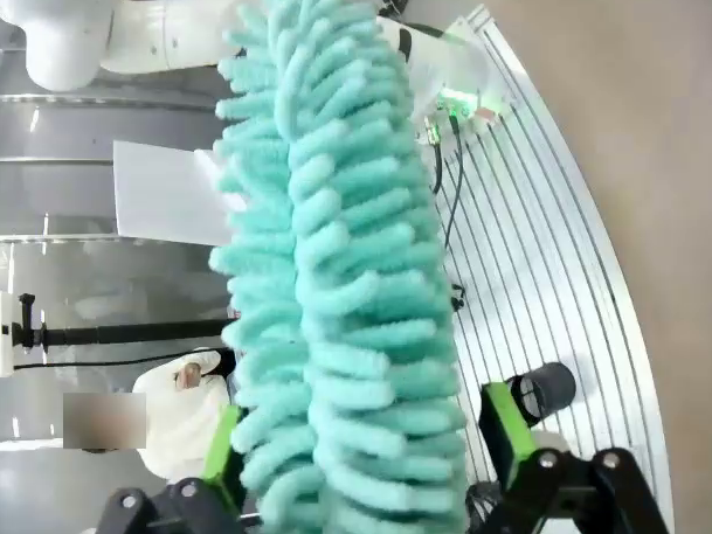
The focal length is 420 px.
Is pixel column 530, row 153 at less than 0.37 m from the camera? Answer yes or no.
No.
Can you see whether pixel column 503, row 14 or pixel column 519, row 151 is farther from the camera?
pixel column 519, row 151
farther from camera: pixel column 202, row 85 or pixel column 36, row 159?
pixel column 202, row 85
Estimate how far pixel column 503, row 14 lies from pixel column 519, row 151 in the physical scene. Answer in metres. Leave out the unit.
0.24
How far back from the lens is pixel column 59, row 146 (metres)? Leave out the unit.
2.58
